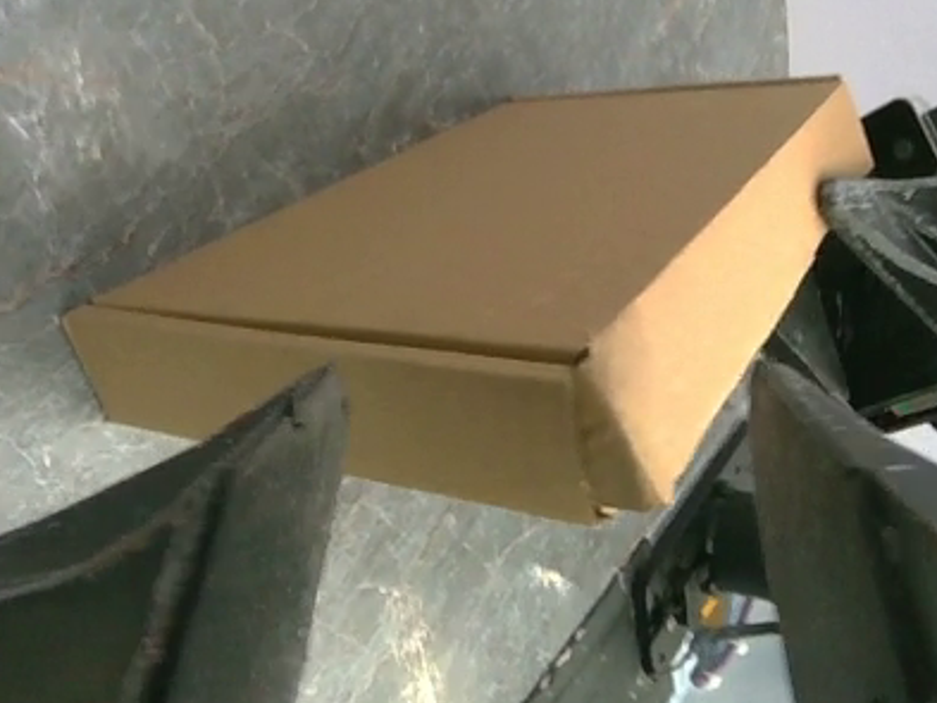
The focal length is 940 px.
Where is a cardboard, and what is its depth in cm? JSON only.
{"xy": [537, 296], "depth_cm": 17.0}
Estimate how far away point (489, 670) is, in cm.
37.8
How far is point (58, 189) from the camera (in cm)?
20.8
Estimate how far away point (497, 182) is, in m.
0.25
